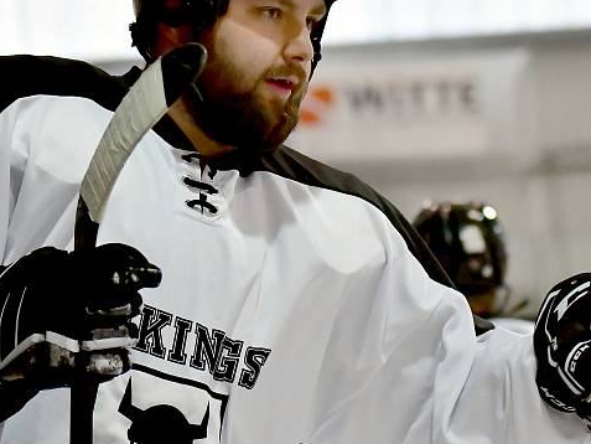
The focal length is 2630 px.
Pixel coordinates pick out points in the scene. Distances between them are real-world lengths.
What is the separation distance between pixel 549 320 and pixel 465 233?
3.66 metres

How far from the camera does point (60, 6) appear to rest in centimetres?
1581

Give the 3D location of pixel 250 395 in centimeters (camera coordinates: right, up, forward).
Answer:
(-6, -23, 345)

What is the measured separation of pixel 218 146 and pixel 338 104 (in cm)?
1145

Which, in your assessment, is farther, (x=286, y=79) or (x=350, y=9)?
(x=350, y=9)

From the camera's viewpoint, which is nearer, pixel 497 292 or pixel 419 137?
pixel 497 292

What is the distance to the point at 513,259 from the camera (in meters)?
14.1

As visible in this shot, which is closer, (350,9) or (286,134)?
(286,134)

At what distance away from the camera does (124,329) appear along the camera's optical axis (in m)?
2.50

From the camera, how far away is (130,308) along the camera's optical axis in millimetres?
2481

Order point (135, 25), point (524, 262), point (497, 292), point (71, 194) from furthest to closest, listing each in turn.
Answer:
point (524, 262) → point (497, 292) → point (135, 25) → point (71, 194)

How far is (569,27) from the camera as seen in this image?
16.3 metres

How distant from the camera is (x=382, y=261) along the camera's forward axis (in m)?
3.73

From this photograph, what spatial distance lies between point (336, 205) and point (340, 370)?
0.80ft

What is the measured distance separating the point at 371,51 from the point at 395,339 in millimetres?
12173

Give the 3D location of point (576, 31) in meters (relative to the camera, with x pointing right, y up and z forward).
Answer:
(1.74, 1.18, 16.27)

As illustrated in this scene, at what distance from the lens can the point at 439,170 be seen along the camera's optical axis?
50.7 feet

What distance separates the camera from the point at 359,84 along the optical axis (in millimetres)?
15174

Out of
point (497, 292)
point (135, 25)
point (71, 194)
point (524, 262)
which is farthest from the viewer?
point (524, 262)

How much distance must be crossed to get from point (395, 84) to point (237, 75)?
38.7 ft

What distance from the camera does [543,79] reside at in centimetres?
1604

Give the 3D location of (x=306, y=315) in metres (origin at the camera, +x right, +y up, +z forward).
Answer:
(0.02, -0.13, 3.59)

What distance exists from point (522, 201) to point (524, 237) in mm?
571
